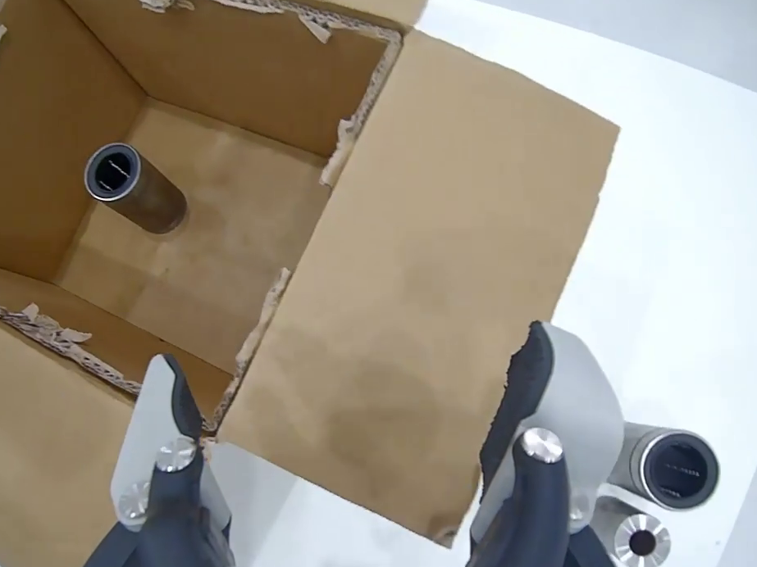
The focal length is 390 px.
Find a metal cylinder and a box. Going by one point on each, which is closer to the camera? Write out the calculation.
Metal cylinder: at (122, 179), depth: about 33.1 cm
Box: at (421, 188), depth: about 18.8 cm
Comparison: 18.8 < 33.1
Closer to the camera: box
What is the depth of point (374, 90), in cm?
19.9
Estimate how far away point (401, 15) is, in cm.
19.6
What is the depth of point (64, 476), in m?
0.197
